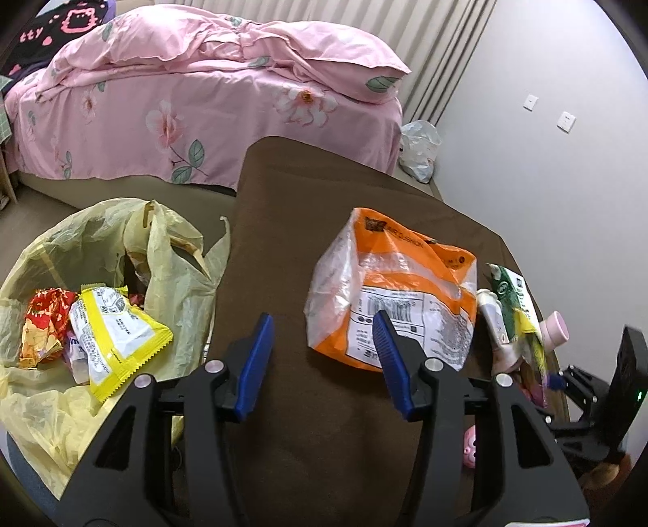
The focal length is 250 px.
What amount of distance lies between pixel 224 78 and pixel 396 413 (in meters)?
0.520

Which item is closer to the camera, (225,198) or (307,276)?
(307,276)

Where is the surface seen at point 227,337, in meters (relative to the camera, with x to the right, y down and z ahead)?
(-0.056, 0.047, 0.137)

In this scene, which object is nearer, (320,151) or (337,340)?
(337,340)

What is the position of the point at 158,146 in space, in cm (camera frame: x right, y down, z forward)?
(-36.6, -25.3, 43.4)

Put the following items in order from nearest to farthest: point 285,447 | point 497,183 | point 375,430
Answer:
point 285,447 → point 375,430 → point 497,183

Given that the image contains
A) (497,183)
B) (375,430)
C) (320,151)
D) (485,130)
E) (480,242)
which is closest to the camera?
(375,430)

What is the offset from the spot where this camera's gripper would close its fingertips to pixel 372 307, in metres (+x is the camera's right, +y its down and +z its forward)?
(0.033, -0.004, 0.025)

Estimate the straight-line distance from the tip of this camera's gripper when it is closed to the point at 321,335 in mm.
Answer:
6

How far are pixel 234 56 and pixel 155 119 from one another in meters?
0.214

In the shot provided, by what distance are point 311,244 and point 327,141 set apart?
0.927 ft

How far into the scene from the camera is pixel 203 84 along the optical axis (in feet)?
1.109

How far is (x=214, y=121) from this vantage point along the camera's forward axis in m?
0.395

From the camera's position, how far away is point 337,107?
0.367 m

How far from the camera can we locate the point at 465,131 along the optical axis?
132.8 cm

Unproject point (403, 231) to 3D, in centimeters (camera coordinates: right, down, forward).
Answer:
(6.6, -2.2, 19.3)

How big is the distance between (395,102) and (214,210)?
474mm

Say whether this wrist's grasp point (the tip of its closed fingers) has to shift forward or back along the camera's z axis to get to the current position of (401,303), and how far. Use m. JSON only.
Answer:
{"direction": "forward", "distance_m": 0.031}

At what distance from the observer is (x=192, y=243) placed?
20.9 centimetres

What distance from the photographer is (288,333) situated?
0.154m

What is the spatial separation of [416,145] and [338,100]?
144.9cm

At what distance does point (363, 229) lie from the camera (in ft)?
0.588

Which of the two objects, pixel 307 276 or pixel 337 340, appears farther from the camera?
pixel 307 276

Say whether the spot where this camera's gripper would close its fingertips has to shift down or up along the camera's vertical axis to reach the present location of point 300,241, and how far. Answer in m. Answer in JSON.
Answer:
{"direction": "up", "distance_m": 0.049}

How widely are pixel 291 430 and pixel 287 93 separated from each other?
17.63 inches

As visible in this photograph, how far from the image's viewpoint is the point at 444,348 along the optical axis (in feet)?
0.482

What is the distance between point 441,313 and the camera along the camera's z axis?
0.535 ft
